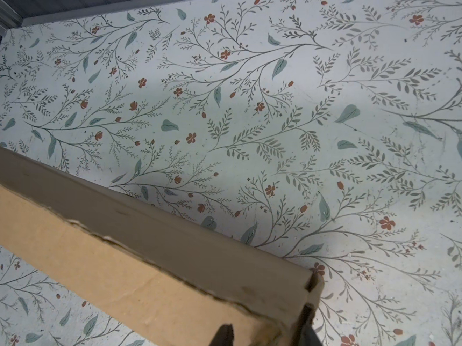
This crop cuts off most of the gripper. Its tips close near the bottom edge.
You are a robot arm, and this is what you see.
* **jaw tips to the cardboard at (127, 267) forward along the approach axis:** 0.04m.
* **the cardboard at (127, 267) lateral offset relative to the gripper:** 0.08m left.
